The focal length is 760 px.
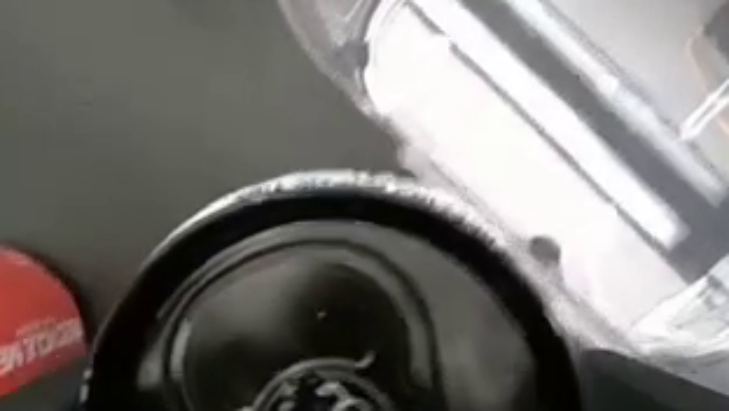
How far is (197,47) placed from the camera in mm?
240

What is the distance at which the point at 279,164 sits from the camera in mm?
239

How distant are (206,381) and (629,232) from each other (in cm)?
17.4

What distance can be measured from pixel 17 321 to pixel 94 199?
2.28 inches

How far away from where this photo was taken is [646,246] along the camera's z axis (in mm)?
237

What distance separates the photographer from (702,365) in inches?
9.32

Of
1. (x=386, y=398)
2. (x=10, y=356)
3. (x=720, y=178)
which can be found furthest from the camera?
(x=720, y=178)

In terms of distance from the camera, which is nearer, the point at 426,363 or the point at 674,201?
the point at 426,363

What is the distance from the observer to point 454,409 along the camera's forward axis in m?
0.096

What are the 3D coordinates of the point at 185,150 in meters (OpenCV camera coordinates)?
(-0.058, -0.018, 0.240)

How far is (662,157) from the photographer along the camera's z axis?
237 millimetres

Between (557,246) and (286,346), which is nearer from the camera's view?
(286,346)

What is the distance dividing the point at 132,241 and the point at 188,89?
0.171 ft

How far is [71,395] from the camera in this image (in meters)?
0.083

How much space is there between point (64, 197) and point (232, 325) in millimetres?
167

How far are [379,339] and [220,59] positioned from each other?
6.43 inches

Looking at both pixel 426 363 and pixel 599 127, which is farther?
pixel 599 127

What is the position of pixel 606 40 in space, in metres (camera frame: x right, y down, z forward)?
(0.071, -0.049, 0.237)

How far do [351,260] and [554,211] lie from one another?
150 millimetres

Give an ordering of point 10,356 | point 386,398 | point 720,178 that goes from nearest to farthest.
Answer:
point 386,398
point 10,356
point 720,178

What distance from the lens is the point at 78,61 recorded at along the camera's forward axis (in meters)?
0.240

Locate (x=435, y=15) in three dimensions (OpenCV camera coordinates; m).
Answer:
(0.021, -0.058, 0.238)

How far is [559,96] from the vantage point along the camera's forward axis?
0.237 meters
